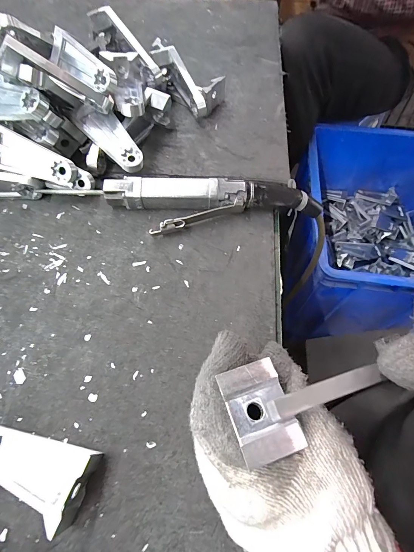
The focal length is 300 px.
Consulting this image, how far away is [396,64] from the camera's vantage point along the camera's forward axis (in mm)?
654

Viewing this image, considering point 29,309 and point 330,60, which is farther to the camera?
point 330,60

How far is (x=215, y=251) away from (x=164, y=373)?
0.13 metres

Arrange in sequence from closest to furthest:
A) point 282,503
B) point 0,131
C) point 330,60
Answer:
point 282,503 → point 0,131 → point 330,60

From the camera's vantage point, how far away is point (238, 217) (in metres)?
0.32

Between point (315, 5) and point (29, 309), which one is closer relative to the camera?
point (29, 309)

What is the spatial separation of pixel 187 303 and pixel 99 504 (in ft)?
0.52

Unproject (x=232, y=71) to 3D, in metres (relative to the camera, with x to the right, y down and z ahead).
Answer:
(0.038, -0.308, 0.452)

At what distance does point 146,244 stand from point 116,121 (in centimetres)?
14.2

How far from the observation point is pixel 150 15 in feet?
1.76

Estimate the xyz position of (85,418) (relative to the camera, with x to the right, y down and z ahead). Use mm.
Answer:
(-93, 109, 228)

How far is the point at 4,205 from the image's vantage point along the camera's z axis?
1.054ft

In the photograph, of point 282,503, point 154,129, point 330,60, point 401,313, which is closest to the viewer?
point 282,503

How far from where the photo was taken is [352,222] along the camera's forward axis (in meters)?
0.81

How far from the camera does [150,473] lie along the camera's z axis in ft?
0.70

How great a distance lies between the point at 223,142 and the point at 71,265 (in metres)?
0.23

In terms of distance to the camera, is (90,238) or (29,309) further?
(90,238)

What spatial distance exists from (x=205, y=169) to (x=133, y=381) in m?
0.24

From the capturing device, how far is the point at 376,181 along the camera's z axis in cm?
78.6

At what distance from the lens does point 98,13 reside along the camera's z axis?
0.34 metres

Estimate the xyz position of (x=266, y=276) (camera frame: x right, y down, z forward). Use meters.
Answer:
(0.058, 0.001, 0.291)

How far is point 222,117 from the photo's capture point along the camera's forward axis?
393mm

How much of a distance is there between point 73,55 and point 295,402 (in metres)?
0.40
